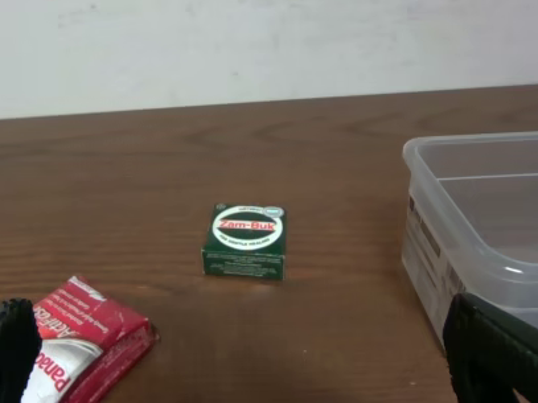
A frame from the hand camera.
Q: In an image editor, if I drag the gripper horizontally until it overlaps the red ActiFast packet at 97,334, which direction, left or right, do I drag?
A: left
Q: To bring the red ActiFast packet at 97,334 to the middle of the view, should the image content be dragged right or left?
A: right
